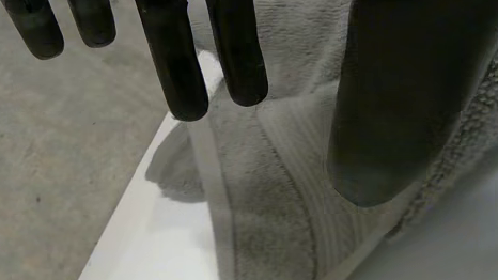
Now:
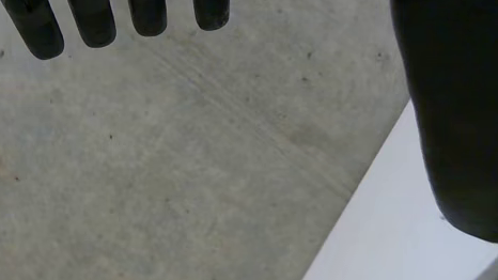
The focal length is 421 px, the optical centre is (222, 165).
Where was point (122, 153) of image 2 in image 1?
out of view
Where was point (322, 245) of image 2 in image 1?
[143, 157]
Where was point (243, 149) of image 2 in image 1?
[55, 71]
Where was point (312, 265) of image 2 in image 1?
[134, 175]
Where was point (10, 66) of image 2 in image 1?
out of view
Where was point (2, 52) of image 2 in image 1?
out of view
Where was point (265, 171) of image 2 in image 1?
[81, 92]
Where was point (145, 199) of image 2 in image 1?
out of view
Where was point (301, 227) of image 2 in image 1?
[122, 142]
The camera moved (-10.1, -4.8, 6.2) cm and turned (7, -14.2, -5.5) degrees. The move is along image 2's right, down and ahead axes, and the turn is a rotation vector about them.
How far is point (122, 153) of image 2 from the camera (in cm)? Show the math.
Match in image 1: out of view, so can't triangulate
Estimated depth ≈ 54.3 cm
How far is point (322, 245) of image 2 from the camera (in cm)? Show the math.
Match in image 1: (143, 157)
Lens distortion: small
Corrected for the turn = (143, 157) rotated by (-7, 14.2, 5.5) degrees = (247, 206)
Disparity in x = 247 − 322 = -75 px
Pixels from centre = 247 − 222 = 25 px
Depth = (focal length × move right − pixels from centre × move ahead) / disparity = (421 × (-10.1) − 25 × 6.2) / (-75) = (-4252.1 − 155) / (-75) = -4407.1 / (-75) = 58.8 cm
